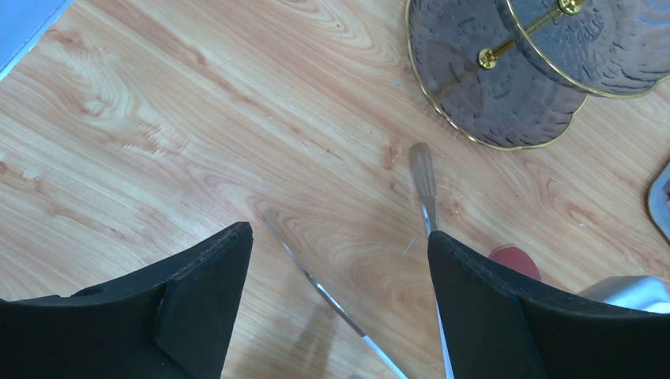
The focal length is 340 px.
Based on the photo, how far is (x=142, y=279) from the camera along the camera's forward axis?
8.5 cm

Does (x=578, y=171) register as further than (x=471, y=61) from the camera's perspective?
Yes

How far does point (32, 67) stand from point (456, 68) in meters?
0.409

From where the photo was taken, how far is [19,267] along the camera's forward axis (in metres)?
0.274

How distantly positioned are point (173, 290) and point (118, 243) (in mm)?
262

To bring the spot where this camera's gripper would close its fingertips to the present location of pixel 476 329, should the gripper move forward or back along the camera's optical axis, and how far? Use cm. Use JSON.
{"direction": "back", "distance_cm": 5.4}

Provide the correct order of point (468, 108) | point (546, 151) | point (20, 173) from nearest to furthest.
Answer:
point (20, 173) → point (468, 108) → point (546, 151)

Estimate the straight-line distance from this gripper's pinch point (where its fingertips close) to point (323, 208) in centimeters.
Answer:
19.1

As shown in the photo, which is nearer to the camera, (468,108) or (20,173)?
(20,173)

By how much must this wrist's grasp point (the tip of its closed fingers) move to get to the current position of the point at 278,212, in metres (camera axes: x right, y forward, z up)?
(-0.059, 0.180, -0.001)

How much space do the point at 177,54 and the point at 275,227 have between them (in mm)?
187

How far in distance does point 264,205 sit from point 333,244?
7.7cm

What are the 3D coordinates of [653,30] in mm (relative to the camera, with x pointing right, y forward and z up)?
(266, 288, 139)

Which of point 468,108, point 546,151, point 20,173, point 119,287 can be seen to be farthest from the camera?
point 546,151

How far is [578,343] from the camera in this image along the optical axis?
0.179 ft

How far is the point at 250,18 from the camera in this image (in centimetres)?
33.7

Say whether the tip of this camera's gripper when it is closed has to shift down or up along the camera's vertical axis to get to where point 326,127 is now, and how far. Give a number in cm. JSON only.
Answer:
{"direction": "up", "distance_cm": 8.5}

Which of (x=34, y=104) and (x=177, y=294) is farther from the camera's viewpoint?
(x=34, y=104)

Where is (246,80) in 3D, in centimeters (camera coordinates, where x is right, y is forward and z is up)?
(-9.2, 33.1, 10.9)

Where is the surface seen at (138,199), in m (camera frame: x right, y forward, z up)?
(-0.179, 0.300, -0.006)

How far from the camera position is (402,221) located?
0.360 meters

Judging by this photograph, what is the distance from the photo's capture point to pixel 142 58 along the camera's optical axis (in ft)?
1.016

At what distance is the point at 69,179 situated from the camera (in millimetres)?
288

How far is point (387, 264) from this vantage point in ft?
1.154

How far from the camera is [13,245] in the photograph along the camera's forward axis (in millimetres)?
274

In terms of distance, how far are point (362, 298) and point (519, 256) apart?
194mm

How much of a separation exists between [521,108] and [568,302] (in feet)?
1.272
